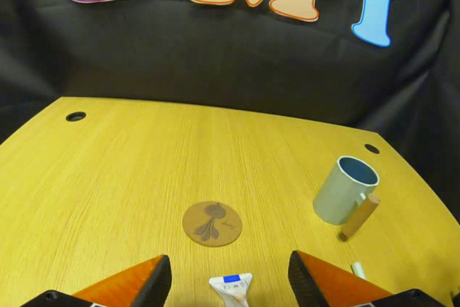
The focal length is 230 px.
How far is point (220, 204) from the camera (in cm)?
33.9
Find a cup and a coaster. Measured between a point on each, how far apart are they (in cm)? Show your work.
Cup: pixel (352, 179), depth ≈ 28.2 cm
Coaster: pixel (211, 221), depth ≈ 30.9 cm
Offset across the image ≈ 20.1 cm
Depth offset = 30.9 - 28.2 = 2.7 cm
Distance = sqrt(offset across the image^2 + depth offset^2) = sqrt(20.1^2 + 2.7^2) = 20.3 cm
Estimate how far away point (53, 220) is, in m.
0.243
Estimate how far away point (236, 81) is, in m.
0.592
